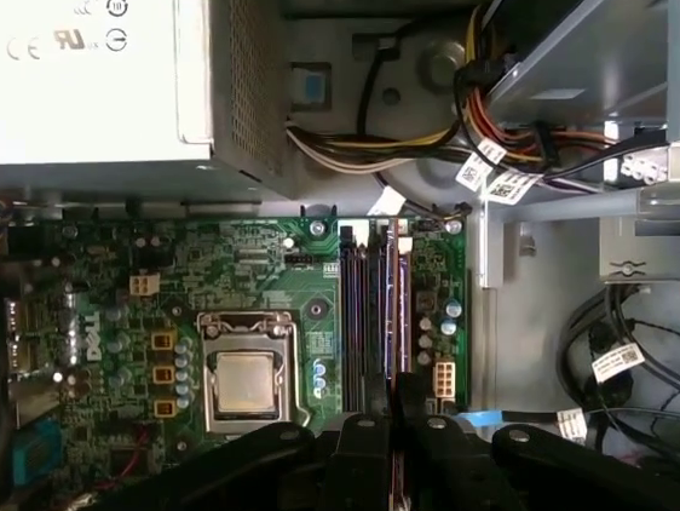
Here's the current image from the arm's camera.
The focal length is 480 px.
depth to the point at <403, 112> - 26 centimeters.
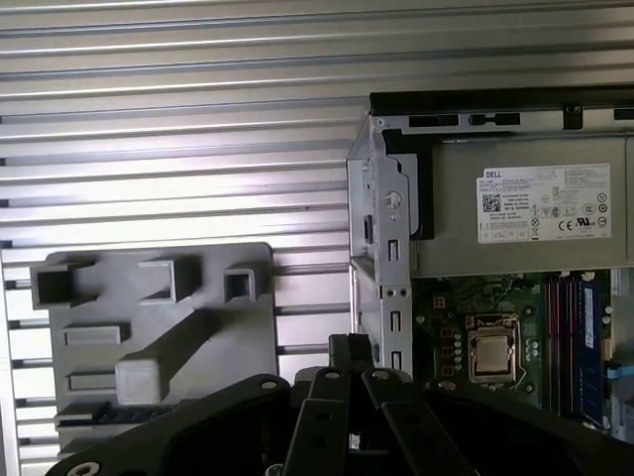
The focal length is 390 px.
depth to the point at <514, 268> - 22 centimeters.
